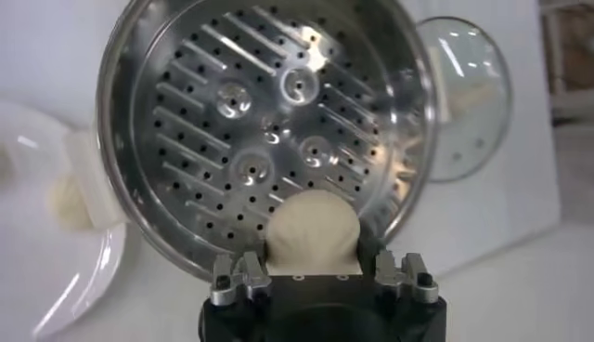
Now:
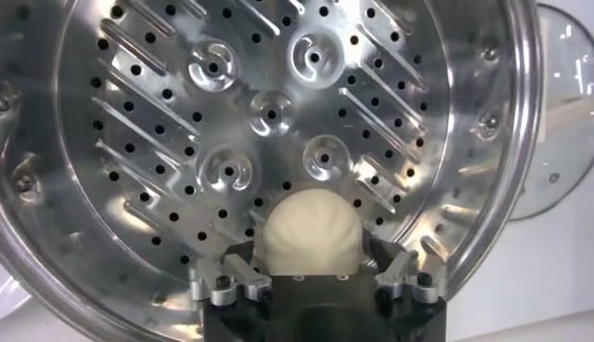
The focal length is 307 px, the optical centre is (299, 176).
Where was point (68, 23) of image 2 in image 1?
[136, 88]
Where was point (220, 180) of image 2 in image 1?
[247, 177]
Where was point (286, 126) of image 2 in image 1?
[287, 134]
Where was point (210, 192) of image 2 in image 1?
[242, 186]
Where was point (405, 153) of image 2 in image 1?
[367, 140]
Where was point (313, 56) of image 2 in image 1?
[298, 85]
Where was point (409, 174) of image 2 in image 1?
[372, 153]
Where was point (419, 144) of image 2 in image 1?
[376, 133]
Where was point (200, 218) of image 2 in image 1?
[237, 205]
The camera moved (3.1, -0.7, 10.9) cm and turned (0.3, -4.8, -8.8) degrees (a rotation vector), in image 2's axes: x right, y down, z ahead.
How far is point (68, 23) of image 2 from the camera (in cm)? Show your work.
Same point in image 1: (136, 88)
Lens distortion: small
With the camera's turn undone = (136, 88) rotated by (-0.3, 4.8, 8.8) degrees = (182, 72)
Shift in x = 182 - 68 = 114 px
Pixels from centre = 182 - 299 = -117 px
Depth = (focal length * move right - pixels from centre * move ahead) / shift = (307 * 3.1 - (-117) * 10.9) / 114 = (951.7 - (-1275.3)) / 114 = 2227 / 114 = 19.5 cm
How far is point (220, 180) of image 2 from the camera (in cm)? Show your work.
Same point in image 1: (247, 177)
Lens distortion: small
With the camera's turn undone = (247, 177) rotated by (-0.3, 4.8, 8.8) degrees = (273, 173)
Shift in x = 273 - 220 = 53 px
Pixels from centre = 273 - 299 = -26 px
Depth = (focal length * move right - pixels from centre * move ahead) / shift = (307 * 3.1 - (-26) * 10.9) / 53 = (951.7 - (-283.4)) / 53 = 1235.1 / 53 = 23.3 cm
